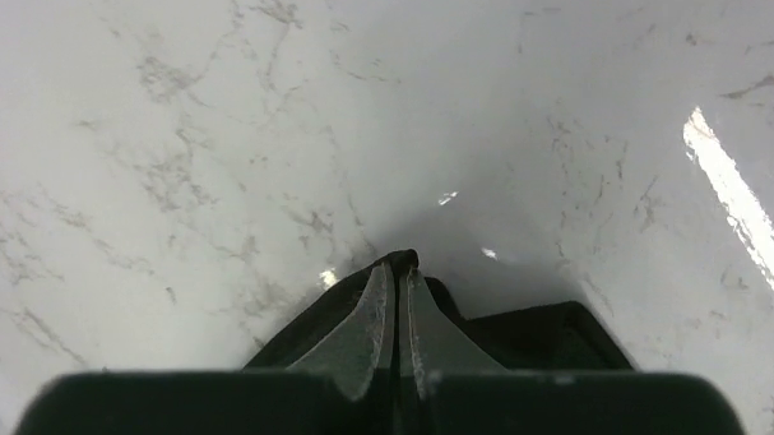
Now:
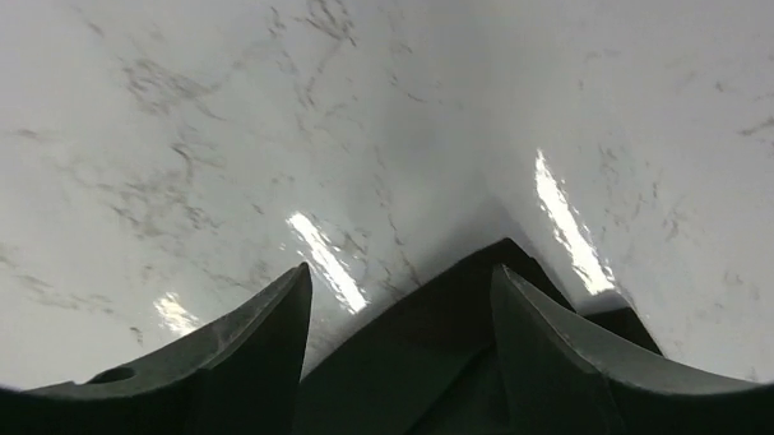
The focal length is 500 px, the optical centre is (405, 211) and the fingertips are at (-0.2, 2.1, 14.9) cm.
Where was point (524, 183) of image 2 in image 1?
[473, 163]
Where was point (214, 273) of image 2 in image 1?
[217, 245]
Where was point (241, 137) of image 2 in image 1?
[223, 121]
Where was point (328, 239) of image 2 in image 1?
[299, 216]
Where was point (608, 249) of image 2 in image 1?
[571, 238]
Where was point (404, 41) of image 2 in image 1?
[341, 19]
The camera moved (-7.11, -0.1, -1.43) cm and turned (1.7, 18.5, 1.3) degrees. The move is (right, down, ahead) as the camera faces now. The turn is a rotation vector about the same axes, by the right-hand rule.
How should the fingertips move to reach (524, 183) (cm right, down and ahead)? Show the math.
Same point in image 1: (473, 163)
Lens distortion: small
Without the rotation = (473, 163) rotated by (-1.7, -18.5, -1.3) degrees = (309, 178)
Disparity in x = 309 − 524 = -215 px
Pixels from centre = 309 − 405 = -96 px
Depth = (focal length × move right − pixels from centre × move ahead) ÷ disparity = (500 × (-7.11) − (-96) × (-1.43)) ÷ (-215) = (-3555 − 137.28) ÷ (-215) = -3692.28 ÷ (-215) = 17.2 cm
Right of the camera = (x − centre x) × depth ÷ focal length = (524 − 405) × 17.2 ÷ 500 = 4.1 cm
Down from the camera = (y − centre y) × depth ÷ focal length = (183 − 211) × 17.2 ÷ 500 = -1.0 cm
From the fingertips = (right, down, depth) − fingertips = (4.1, -1.0, 17.2) − (-0.2, 2.1, 14.9) = (4.3, -3.1, 2.3) cm
Between the fingers? no
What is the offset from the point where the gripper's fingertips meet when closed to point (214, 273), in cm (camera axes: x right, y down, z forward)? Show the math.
Same point in image 1: (217, 245)
Lens distortion: small
Without the rotation = (217, 245) rotated by (-1.7, -18.5, -1.3) degrees = (-1, 276)
Disparity in x = -1 − 214 = -215 px
Pixels from centre = -1 − 405 = -406 px
Depth = (focal length × move right − pixels from centre × move ahead) ÷ disparity = (500 × (-7.11) − (-406) × (-1.43)) ÷ (-215) = (-3555 − 580.58) ÷ (-215) = -4135.58 ÷ (-215) = 19.2 cm
Right of the camera = (x − centre x) × depth ÷ focal length = (214 − 405) × 19.2 ÷ 500 = -7.3 cm
Down from the camera = (y − centre y) × depth ÷ focal length = (273 − 211) × 19.2 ÷ 500 = 2.4 cm
From the fingertips = (right, down, depth) − fingertips = (-7.3, 2.4, 19.2) − (-0.2, 2.1, 14.9) = (-7.1, 0.3, 4.3) cm
Between the fingers? no
